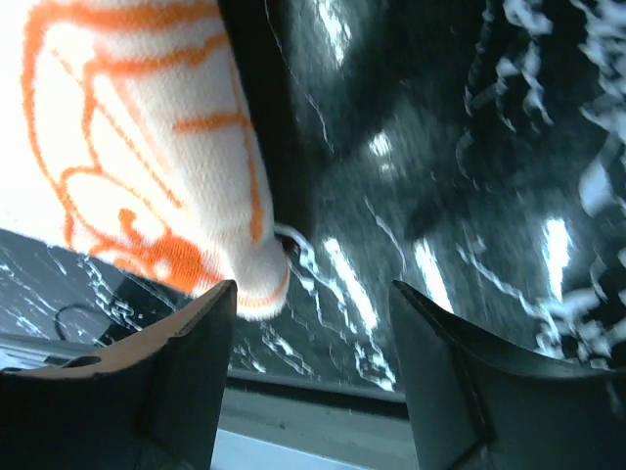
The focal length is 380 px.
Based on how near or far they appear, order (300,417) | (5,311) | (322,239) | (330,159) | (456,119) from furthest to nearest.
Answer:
(5,311)
(300,417)
(322,239)
(330,159)
(456,119)

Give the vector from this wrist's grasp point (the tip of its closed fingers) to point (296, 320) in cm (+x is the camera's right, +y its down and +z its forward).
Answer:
(-1.0, 2.8, 7.6)

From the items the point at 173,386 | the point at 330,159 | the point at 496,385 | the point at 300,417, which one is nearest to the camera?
the point at 496,385

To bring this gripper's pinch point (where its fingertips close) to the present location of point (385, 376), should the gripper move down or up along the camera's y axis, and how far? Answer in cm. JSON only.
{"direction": "down", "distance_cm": 6.4}

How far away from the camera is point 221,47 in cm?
11.0

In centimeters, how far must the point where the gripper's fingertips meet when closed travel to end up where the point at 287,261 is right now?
3.4

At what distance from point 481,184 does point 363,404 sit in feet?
0.71

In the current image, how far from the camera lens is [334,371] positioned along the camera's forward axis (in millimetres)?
255

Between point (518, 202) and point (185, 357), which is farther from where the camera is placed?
point (518, 202)

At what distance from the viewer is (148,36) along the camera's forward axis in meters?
0.10

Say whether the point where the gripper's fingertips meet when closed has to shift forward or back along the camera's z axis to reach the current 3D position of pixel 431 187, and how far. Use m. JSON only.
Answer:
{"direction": "back", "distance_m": 0.021}

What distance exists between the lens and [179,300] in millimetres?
264

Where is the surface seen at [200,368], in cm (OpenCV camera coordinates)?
(-3.1, 3.5, 10.2)

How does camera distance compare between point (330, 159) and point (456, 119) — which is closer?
point (456, 119)

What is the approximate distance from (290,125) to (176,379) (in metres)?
0.09

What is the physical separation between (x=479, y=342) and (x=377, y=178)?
6.7 centimetres

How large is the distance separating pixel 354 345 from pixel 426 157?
0.435ft

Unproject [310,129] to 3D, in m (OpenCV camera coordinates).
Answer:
(-0.002, -0.037, 0.130)

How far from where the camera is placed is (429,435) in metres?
0.10

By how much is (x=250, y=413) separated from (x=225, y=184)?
0.32 metres

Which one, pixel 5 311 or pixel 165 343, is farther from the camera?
pixel 5 311

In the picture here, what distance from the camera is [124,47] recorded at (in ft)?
0.33

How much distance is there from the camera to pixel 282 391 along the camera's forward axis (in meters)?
0.32

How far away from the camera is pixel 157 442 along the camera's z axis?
0.248 feet

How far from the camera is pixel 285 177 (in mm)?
149

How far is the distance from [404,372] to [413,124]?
8.0cm

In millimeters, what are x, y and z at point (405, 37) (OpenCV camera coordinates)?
(23, -53, 99)
